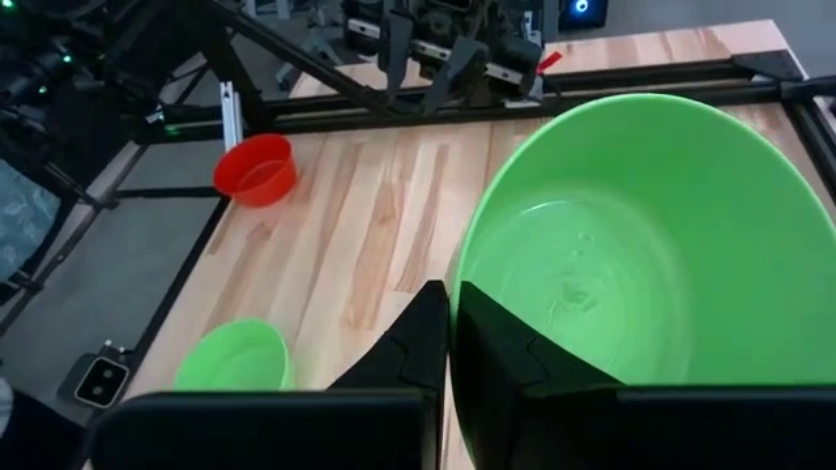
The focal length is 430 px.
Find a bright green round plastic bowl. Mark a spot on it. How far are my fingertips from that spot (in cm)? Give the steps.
Where the fingertips would meet: at (457, 305), depth ~ 10.9 cm
Bright green round plastic bowl: at (239, 358), depth ~ 45.5 cm
Ahead = object depth - fingertip depth = 45.5 - 10.9 = 34.6 cm
Right of the fingertips ~ -19.9 cm
Down from the fingertips ~ 11.6 cm
Distance = sqrt(ahead**2 + right**2 + down**2) = sqrt(34.6**2 + (-19.9)**2 + 11.6**2) = 41.6 cm
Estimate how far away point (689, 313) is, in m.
0.148
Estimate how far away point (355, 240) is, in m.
0.528
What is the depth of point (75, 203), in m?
2.157
